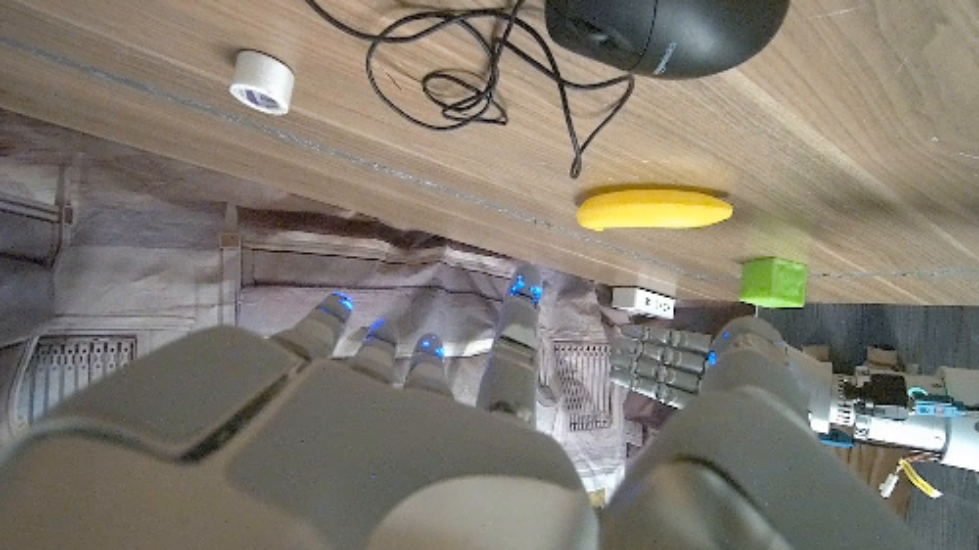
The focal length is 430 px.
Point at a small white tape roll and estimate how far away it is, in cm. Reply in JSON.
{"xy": [255, 81], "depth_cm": 31.4}
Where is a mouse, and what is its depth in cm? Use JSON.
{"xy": [666, 8], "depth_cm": 18.2}
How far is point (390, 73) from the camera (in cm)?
31.5
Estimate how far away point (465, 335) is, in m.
0.86
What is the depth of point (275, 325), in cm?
65.5
